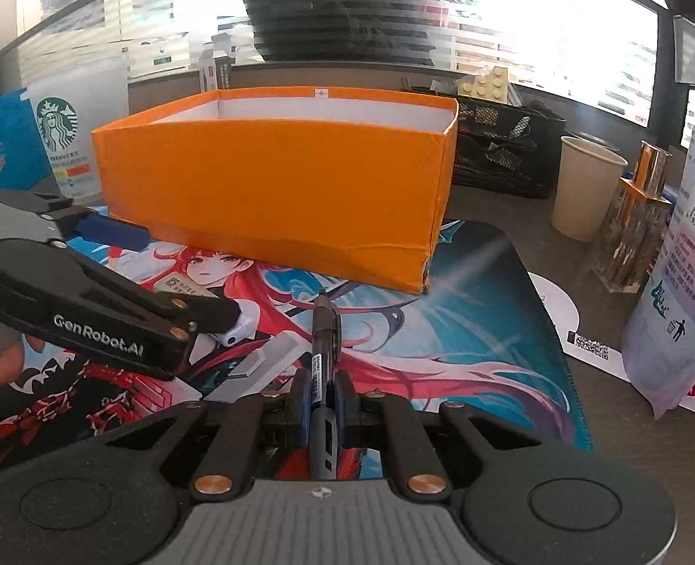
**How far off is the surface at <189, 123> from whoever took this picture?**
20.9 cm.

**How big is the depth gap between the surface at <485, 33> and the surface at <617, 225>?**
15.0 cm.

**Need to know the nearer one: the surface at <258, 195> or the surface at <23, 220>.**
The surface at <23, 220>.

